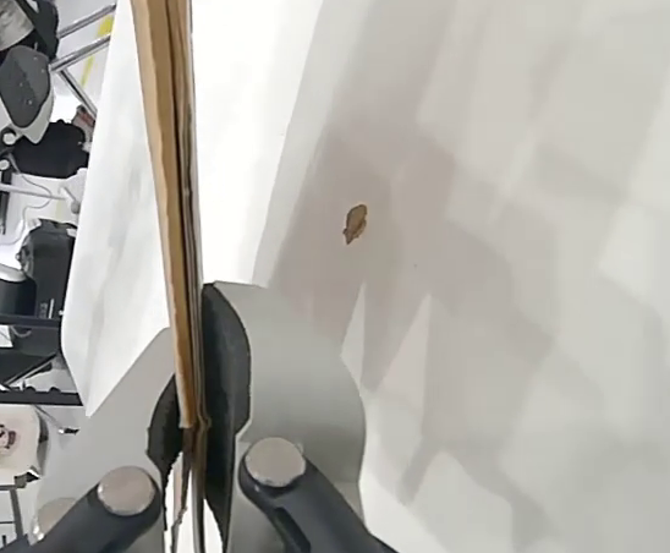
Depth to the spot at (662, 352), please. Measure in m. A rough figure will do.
Maybe 0.12 m.
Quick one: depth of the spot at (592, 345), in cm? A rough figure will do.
Depth: 13 cm.
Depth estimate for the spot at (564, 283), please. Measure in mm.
That's 140 mm.
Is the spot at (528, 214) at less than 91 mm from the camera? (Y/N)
N
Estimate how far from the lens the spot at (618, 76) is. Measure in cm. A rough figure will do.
That's 14 cm.
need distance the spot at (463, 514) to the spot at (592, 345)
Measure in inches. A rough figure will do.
Around 2 in.
